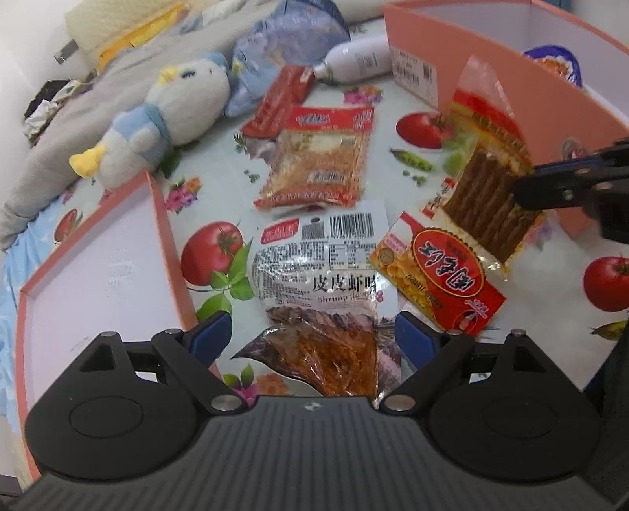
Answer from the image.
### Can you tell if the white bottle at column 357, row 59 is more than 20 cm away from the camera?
Yes

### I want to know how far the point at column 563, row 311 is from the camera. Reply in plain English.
About 15.8 cm.

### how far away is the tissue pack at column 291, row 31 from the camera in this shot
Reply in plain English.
The depth is 34.7 cm.

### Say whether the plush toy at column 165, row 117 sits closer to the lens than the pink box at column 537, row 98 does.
No

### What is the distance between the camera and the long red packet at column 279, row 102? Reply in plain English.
Depth: 34.8 cm.

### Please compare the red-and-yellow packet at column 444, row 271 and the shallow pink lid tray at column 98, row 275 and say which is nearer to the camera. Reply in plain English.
The red-and-yellow packet is closest.

